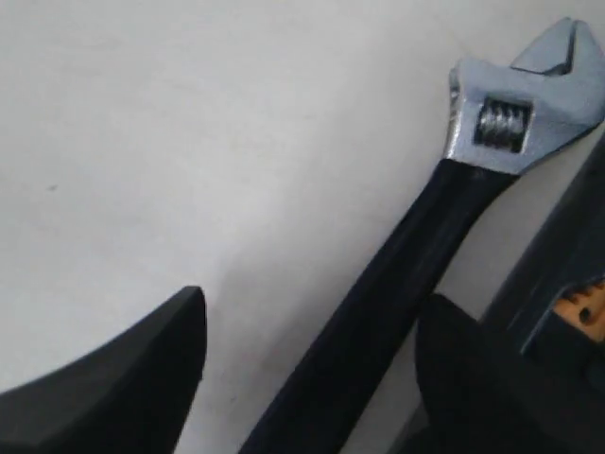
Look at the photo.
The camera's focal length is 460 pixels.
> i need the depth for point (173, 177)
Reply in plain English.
It's roughly 0.154 m from the lens.
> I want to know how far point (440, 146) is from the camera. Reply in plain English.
0.157 m, roughly.
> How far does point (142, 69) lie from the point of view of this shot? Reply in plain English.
Roughly 0.160 m from the viewpoint.
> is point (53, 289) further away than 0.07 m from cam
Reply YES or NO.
YES.
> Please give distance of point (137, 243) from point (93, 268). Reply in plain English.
Looks like 0.015 m.
